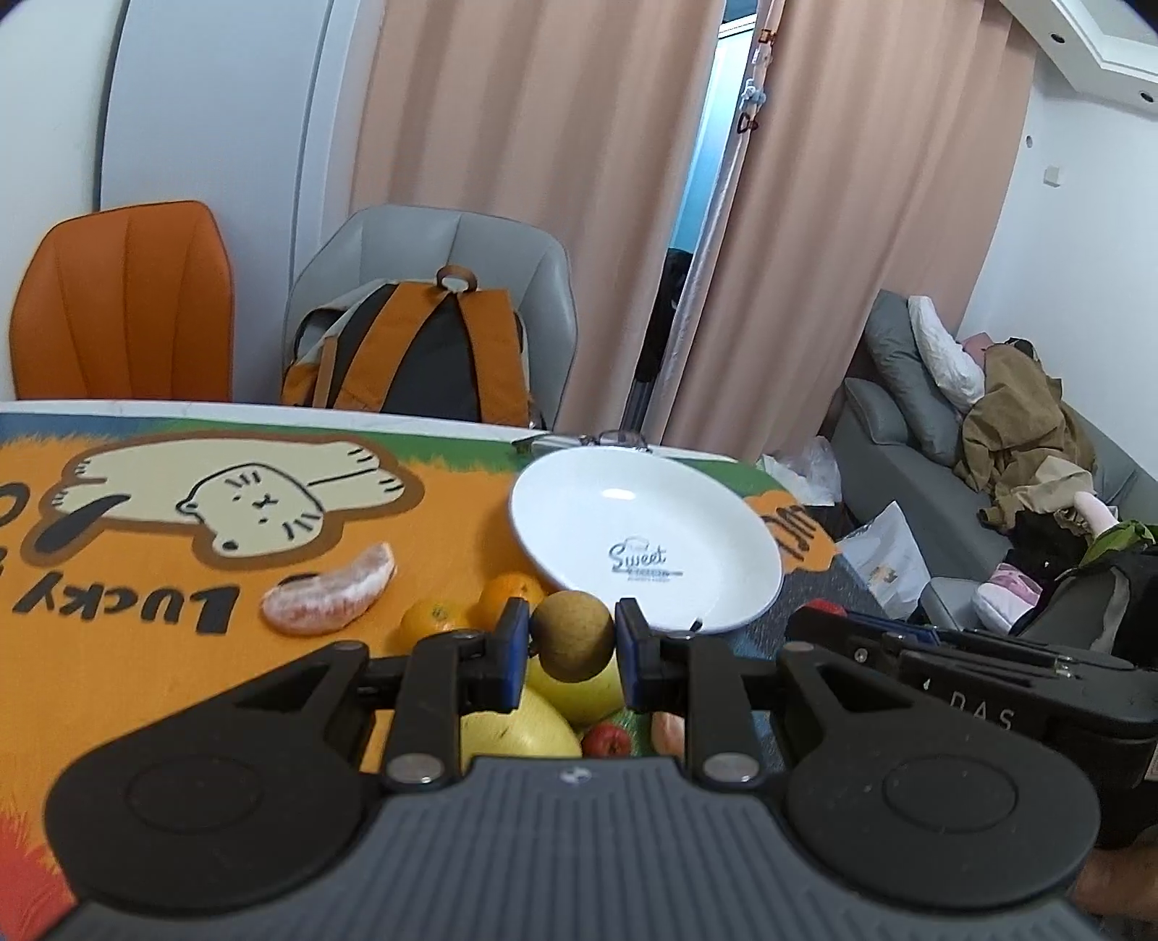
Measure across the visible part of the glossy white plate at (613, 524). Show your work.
Physical size ≈ 20.2 cm
Opposite edges: (515, 483), (778, 591)
Size in the image = sqrt((778 - 515)^2 + (591 - 483)^2) = 284 px
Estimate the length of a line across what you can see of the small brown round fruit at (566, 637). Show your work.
Physical size ≈ 1.9 cm
Opposite edges: (537, 647), (612, 623)
Size in the image = sqrt((612 - 537)^2 + (647 - 623)^2) = 79 px
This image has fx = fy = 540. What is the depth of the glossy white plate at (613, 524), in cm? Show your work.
Depth = focal length * physical size / size in the image = 540 * 20.2 / 284 = 38.4 cm
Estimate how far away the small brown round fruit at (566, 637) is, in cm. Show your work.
Depth = focal length * physical size / size in the image = 540 * 1.9 / 79 = 13.0 cm
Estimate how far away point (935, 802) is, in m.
0.045
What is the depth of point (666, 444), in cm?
189.1
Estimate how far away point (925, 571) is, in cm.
137.3
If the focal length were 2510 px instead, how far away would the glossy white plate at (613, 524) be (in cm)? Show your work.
Depth = focal length * physical size / size in the image = 2510 * 20.2 / 284 = 178.5 cm
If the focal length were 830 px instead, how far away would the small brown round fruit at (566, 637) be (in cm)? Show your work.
Depth = focal length * physical size / size in the image = 830 * 1.9 / 79 = 20.0 cm
